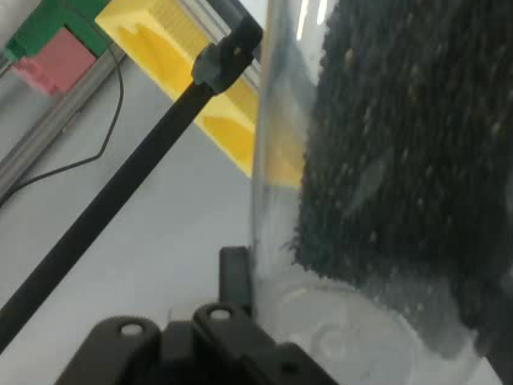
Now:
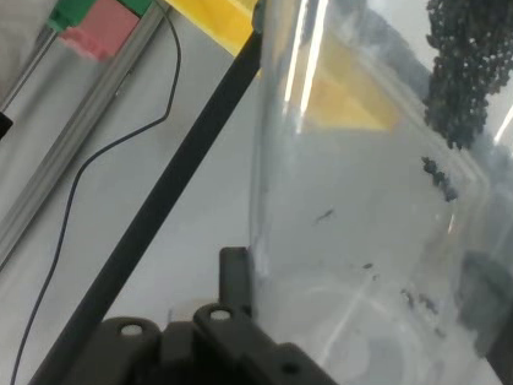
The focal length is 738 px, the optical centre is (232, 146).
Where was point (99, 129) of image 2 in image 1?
[41, 163]
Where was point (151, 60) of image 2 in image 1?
[102, 100]
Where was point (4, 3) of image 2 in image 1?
out of view
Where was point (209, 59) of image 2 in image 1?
[160, 106]
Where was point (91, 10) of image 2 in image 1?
[48, 44]
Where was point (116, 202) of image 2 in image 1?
[48, 238]
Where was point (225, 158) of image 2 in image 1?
[163, 205]
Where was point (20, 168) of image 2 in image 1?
out of view
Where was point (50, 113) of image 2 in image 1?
out of view
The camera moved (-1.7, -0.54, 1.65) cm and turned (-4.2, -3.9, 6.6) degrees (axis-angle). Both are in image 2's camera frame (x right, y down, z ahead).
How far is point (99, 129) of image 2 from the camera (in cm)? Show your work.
Match in image 1: (41, 163)
Lens distortion: small
Corrected for the turn = (41, 163) rotated by (4.2, 3.9, -6.6) degrees = (94, 128)
Parallax in x = 94 - 99 = -5 px, too small to triangulate
Depth by eye ≈ 242.2 cm
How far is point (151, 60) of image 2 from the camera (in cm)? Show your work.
Match in image 1: (102, 100)
Lens distortion: small
Corrected for the turn = (102, 100) rotated by (4.2, 3.9, -6.6) degrees = (145, 59)
Parallax in x = 145 - 151 = -6 px, too small to triangulate
Depth by eye ≈ 243.9 cm
